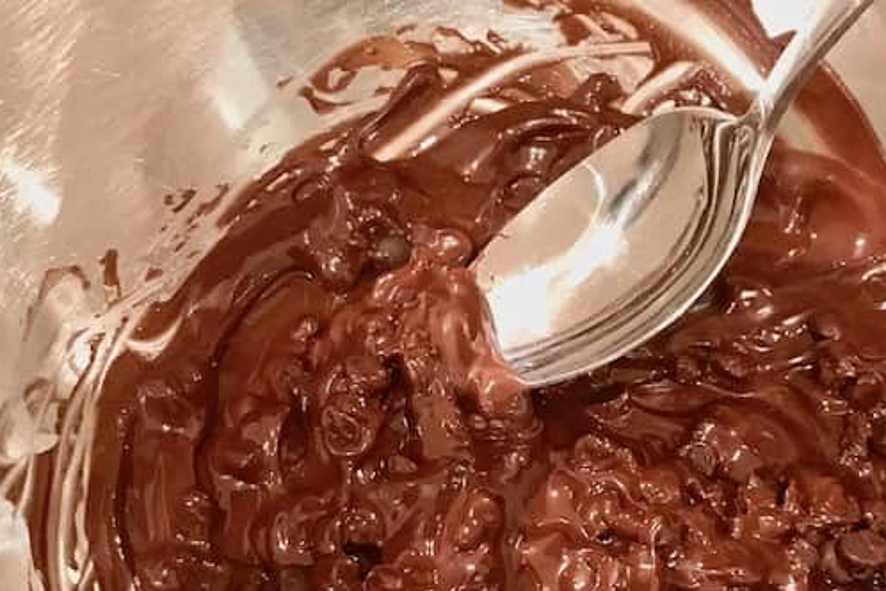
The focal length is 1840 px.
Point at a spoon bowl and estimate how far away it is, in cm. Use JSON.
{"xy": [620, 242], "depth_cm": 31.8}
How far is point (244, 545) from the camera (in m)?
0.315
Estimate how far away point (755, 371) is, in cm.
32.5
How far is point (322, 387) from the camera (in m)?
0.320
